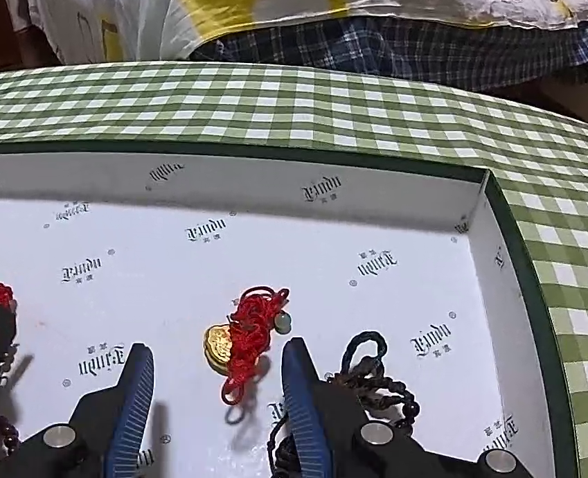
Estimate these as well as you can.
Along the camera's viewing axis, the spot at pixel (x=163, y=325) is 6.0 inches out.
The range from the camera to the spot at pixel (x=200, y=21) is 14.6 inches.
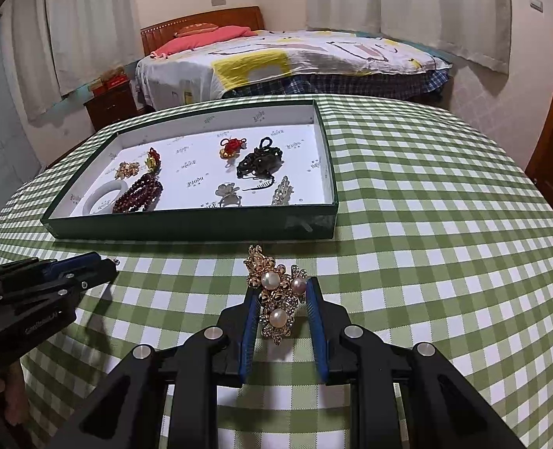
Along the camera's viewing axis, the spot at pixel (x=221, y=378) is 2.4 inches out.
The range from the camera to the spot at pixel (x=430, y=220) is 7.0 inches.
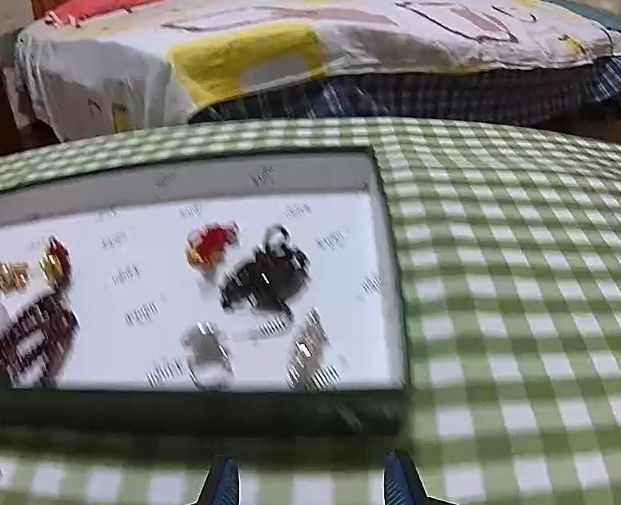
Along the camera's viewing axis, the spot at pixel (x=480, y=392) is 7.6 inches out.
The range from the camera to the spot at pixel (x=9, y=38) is 73.1 inches.
